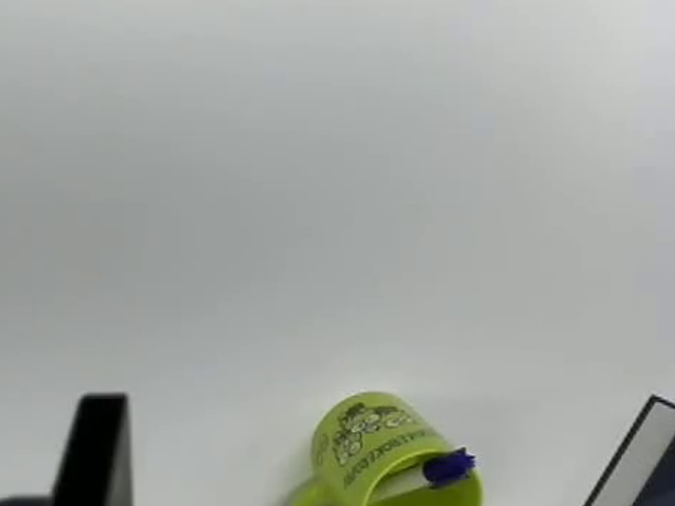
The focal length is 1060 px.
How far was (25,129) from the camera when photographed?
614 millimetres

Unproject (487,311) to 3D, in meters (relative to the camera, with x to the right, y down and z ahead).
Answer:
(0.105, 0.042, 0.770)

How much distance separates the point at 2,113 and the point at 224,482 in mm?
298

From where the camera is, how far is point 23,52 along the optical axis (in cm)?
60.2

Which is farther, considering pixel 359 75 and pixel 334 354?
pixel 334 354

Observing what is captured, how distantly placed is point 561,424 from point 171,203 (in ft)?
1.179

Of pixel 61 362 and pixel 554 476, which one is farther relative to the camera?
pixel 554 476

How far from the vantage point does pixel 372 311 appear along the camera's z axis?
0.736 metres

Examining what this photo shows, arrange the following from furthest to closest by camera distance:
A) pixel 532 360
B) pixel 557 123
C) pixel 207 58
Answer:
1. pixel 532 360
2. pixel 557 123
3. pixel 207 58

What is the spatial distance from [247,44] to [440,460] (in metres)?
0.285

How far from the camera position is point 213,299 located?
27.15 inches

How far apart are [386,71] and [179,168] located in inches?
5.75

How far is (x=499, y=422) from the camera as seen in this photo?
804mm

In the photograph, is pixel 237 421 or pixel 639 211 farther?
pixel 639 211

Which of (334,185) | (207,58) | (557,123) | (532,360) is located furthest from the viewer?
(532,360)

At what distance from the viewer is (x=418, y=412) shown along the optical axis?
775 millimetres

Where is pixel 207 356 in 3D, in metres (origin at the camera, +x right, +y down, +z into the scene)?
(-0.087, 0.069, 0.700)

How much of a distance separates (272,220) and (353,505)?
0.190 m

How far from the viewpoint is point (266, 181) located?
2.228 feet

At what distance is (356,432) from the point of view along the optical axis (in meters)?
0.710

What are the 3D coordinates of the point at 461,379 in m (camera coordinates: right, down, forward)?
(0.089, 0.093, 0.780)

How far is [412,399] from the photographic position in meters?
0.770

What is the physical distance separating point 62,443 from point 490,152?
1.134ft
